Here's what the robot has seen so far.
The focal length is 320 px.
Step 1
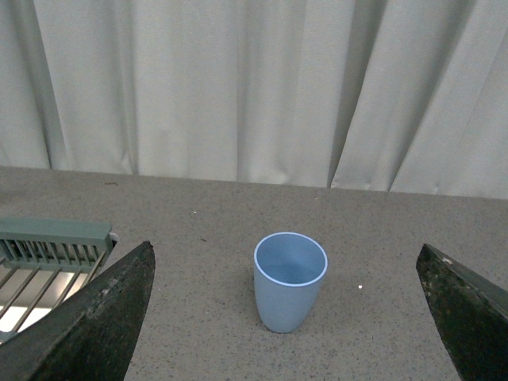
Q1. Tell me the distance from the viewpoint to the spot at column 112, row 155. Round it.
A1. 64 centimetres

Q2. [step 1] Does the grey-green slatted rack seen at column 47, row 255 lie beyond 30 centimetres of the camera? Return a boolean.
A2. True

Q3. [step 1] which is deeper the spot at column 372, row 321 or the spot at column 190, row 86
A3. The spot at column 190, row 86

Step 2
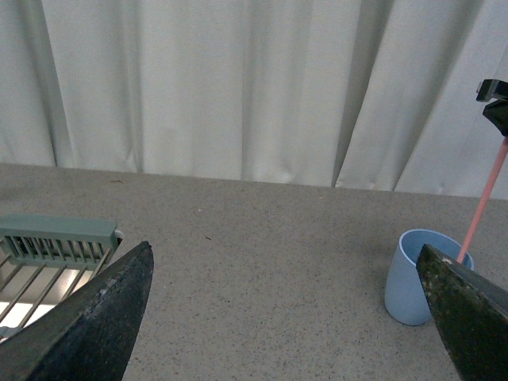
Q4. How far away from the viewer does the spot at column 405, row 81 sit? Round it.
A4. 53 centimetres

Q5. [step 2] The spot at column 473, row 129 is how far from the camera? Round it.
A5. 57 centimetres

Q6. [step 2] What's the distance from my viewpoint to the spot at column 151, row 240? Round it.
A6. 50 centimetres

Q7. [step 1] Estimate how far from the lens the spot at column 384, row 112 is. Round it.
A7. 56 centimetres

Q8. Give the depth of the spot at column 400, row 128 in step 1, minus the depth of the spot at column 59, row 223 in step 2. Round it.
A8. 11 centimetres

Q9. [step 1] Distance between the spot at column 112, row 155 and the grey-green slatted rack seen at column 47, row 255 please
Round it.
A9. 23 centimetres

